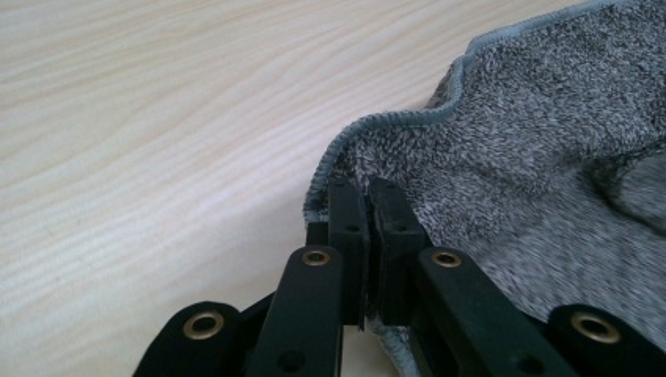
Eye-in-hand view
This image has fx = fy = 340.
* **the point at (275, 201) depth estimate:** 18.2 cm.
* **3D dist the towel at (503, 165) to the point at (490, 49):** 5.8 cm.
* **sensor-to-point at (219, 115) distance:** 20.3 cm.
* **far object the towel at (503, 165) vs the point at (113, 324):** The towel at (503, 165).
